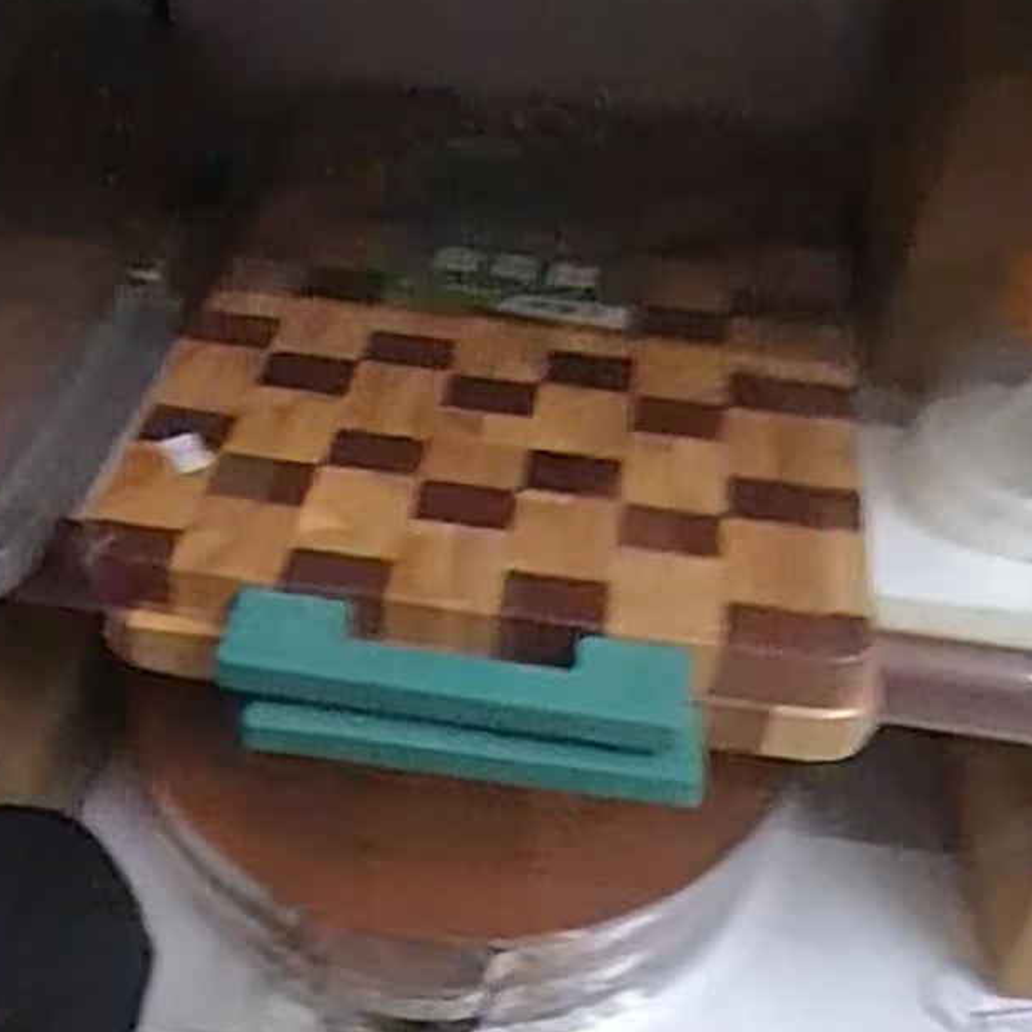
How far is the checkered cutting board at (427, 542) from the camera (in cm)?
56.2
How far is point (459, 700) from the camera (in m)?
0.453
